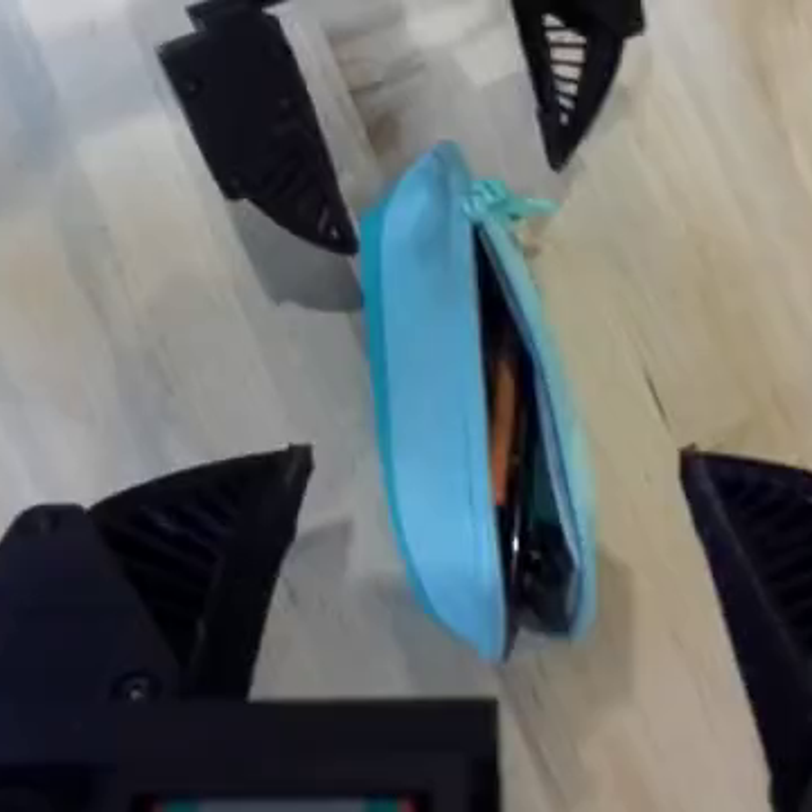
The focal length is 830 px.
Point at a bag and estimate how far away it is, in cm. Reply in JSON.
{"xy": [431, 386], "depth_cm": 34.5}
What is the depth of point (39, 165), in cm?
40.2
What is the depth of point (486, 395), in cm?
35.5
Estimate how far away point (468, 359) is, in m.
0.332
